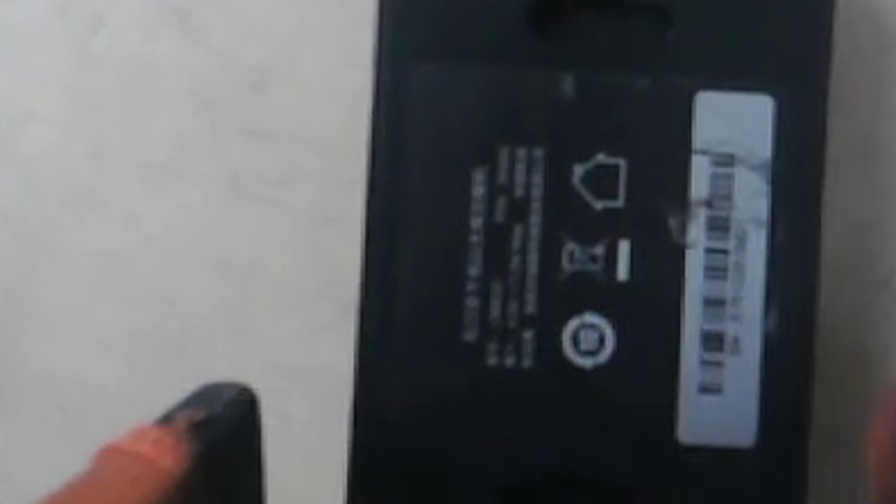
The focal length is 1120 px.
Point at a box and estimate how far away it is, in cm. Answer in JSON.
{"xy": [590, 248], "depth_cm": 12.5}
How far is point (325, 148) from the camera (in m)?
0.149
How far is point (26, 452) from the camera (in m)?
0.149
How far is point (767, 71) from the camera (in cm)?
12.5
